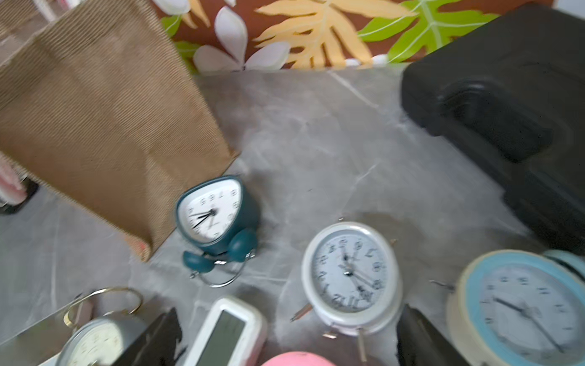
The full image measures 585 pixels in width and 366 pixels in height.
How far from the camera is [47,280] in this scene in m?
0.384

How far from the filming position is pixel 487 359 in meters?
0.199

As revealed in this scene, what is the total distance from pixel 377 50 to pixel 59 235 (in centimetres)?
57.4

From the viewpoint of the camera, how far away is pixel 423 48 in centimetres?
44.3

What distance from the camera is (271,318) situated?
290mm

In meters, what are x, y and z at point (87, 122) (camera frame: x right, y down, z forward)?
(-0.198, -0.054, 0.261)

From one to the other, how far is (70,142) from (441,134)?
38.5cm

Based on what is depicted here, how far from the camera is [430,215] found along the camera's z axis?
1.001ft

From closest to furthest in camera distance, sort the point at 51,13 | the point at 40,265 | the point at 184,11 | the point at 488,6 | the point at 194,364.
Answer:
the point at 194,364, the point at 51,13, the point at 488,6, the point at 40,265, the point at 184,11

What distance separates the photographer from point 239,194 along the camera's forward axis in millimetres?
326

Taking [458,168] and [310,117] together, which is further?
[310,117]

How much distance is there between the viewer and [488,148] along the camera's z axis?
0.921ft

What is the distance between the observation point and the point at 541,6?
0.333m

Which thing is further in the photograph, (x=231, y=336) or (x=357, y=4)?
(x=357, y=4)

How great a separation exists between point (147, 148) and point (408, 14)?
0.398 meters

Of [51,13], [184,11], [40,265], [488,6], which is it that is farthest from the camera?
[184,11]

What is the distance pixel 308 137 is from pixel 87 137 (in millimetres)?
264

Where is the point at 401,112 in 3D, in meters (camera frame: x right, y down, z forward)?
(0.148, -0.091, 0.388)

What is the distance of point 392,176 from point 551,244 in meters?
0.146

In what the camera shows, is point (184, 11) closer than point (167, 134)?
No

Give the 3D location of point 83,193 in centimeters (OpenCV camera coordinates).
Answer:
(-21.5, 0.9, 28.1)

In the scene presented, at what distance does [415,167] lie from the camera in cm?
33.8

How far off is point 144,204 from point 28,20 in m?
0.261
